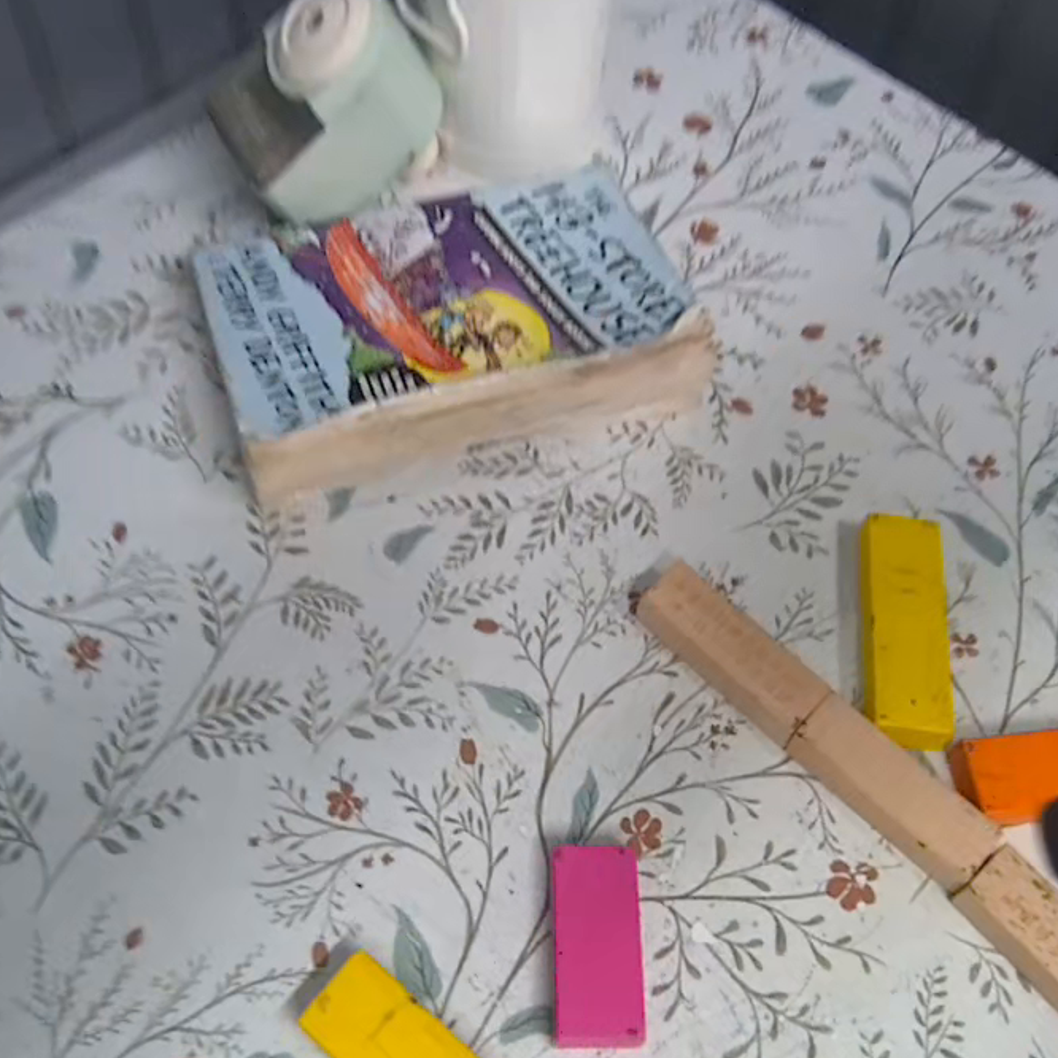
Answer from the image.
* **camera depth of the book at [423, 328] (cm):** 44
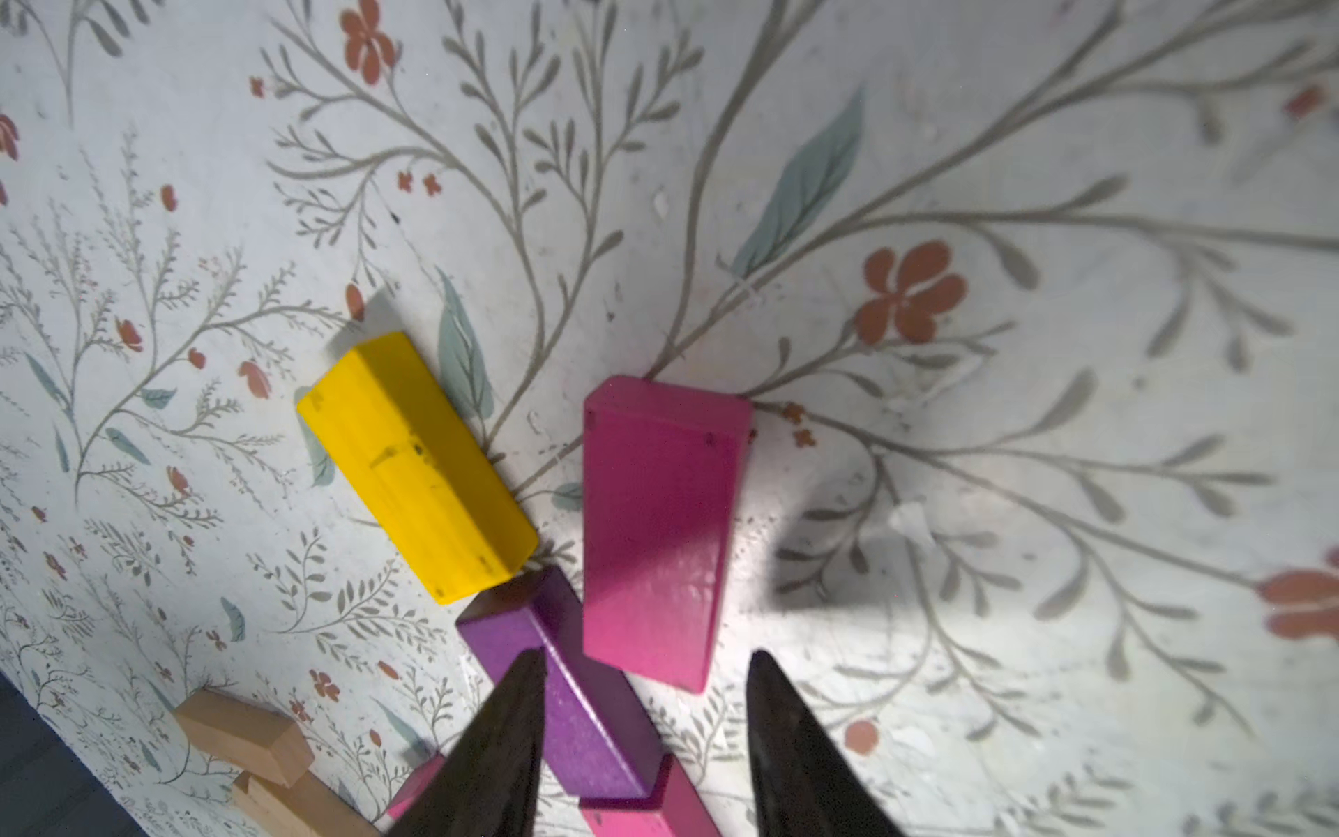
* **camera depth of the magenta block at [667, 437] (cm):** 8
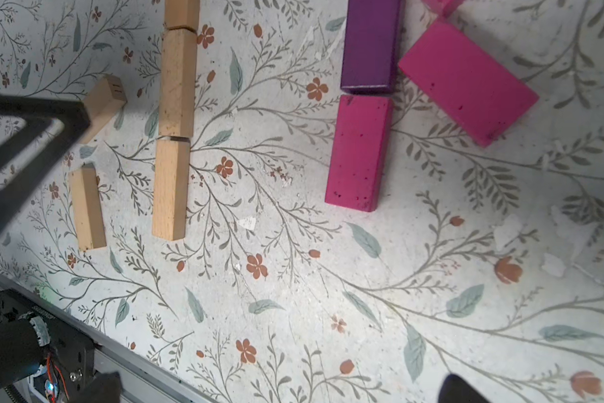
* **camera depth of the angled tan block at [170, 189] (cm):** 27
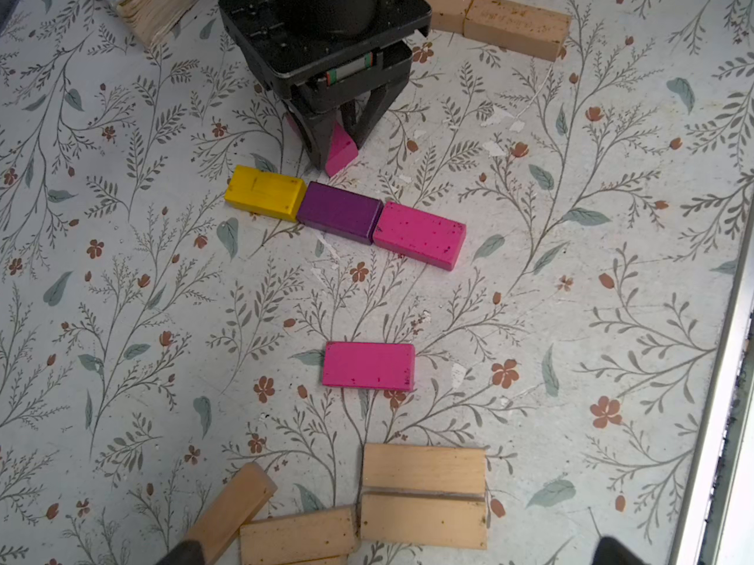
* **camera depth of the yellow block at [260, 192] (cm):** 30
